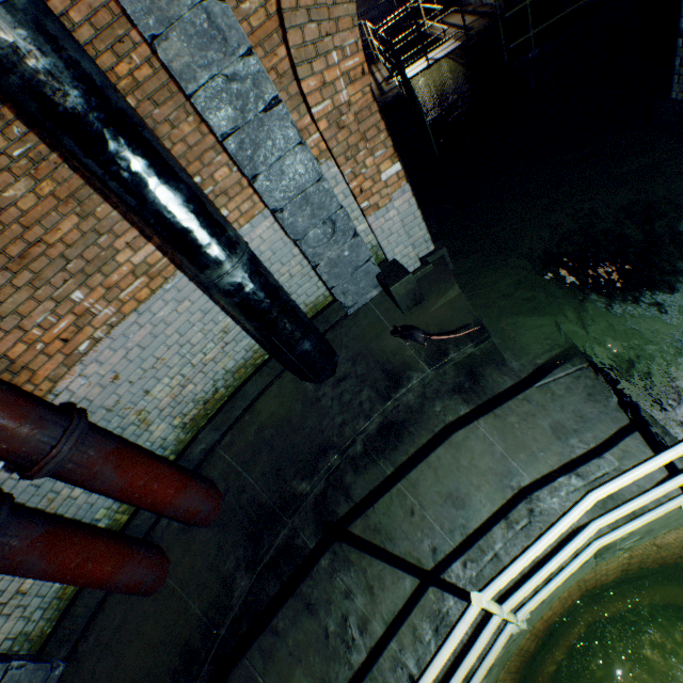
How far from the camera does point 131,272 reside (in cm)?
336

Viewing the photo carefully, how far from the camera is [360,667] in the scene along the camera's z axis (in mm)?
2602

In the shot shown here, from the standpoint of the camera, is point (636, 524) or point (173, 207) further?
point (173, 207)

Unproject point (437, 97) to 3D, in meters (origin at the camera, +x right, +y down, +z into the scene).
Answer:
(2.85, -7.27, 10.18)

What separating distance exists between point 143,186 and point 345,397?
2.89m

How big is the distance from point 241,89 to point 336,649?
15.5 ft

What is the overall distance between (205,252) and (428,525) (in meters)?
3.09

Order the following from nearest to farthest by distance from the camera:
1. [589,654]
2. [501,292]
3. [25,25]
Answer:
[25,25] → [501,292] → [589,654]

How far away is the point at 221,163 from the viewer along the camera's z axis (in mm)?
3334

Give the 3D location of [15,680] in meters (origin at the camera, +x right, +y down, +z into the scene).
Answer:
(-2.94, 3.06, 3.08)

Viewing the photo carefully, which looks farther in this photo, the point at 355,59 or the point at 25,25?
the point at 355,59

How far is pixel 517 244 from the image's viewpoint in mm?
4812

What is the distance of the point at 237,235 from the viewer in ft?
10.7

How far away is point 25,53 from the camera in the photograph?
207 cm

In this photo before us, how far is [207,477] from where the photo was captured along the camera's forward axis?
415 cm

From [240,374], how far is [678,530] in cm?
580

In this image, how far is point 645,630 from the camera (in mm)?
8812

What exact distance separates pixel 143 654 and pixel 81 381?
9.04 ft

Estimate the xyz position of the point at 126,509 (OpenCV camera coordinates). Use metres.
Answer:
(-2.45, 1.91, 3.89)

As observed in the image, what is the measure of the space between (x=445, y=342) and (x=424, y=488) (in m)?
1.63

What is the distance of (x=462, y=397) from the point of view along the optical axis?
3559mm

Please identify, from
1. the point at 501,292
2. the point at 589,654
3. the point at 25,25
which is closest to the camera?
the point at 25,25

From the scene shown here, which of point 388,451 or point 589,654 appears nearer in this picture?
point 388,451
